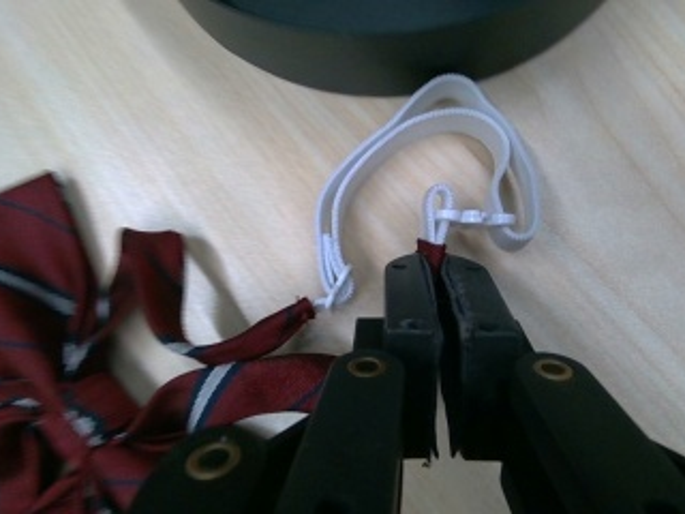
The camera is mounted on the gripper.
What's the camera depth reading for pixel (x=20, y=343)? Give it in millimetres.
117
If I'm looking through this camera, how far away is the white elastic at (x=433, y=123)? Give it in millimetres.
118
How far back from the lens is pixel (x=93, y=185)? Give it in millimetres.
135
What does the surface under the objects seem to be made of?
Light wood or a wood-look laminate
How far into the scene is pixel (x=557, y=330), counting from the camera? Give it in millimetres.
111
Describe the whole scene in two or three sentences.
A black gripper is holding one end of a dark red striped bow tie, near where its white elastic strap is attached. The rest of the tie lies to the left on a pale wood-grain surface. Part of a dark, round-edged object is visible at the top.
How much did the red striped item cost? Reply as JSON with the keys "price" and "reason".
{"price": null, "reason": "The photo shows no price, so I can't tell what it cost."}
